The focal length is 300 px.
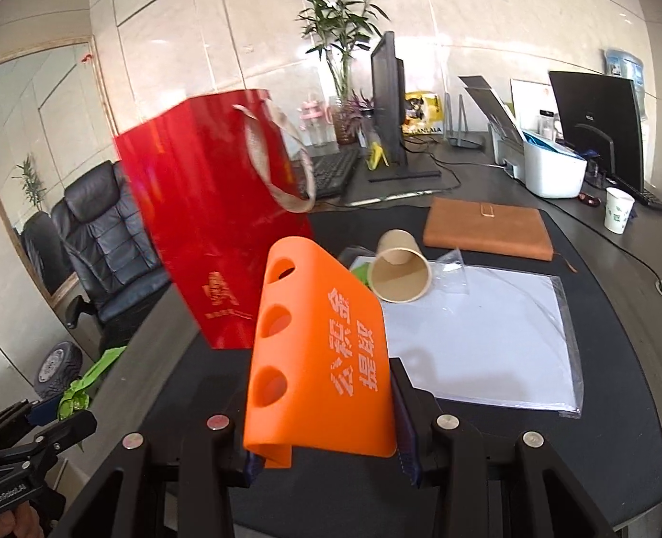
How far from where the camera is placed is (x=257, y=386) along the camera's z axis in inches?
2.68

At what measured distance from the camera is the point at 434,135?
1.212 m

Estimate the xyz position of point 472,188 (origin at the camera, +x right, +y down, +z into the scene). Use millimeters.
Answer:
(344, -201, 643)

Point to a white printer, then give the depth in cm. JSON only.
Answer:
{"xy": [546, 165], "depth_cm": 50.4}

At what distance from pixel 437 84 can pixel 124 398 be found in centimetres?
161.5

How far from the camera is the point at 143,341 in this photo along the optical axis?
16.00 inches

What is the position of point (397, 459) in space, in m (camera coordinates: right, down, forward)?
(0.056, 0.159, 0.205)

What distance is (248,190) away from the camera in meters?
0.292

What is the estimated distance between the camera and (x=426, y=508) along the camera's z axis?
16.2 centimetres

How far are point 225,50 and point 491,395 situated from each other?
1.759 metres

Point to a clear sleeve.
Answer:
(489, 338)

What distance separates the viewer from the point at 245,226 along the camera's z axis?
288 millimetres

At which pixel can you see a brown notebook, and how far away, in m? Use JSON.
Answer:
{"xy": [489, 230], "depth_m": 0.424}

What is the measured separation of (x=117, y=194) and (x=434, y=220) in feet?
4.271

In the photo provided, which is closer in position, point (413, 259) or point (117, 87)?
point (413, 259)

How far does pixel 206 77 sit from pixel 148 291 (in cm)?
118.4

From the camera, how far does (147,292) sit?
3.854 ft

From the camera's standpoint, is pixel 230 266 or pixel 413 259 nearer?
pixel 230 266

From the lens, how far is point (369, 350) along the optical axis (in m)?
0.098

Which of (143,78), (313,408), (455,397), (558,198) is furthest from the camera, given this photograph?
(143,78)

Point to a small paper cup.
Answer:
(618, 208)

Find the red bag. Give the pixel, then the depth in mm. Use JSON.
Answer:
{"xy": [211, 228], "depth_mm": 263}

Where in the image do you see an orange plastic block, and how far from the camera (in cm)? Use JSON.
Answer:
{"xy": [317, 357], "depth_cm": 7.4}
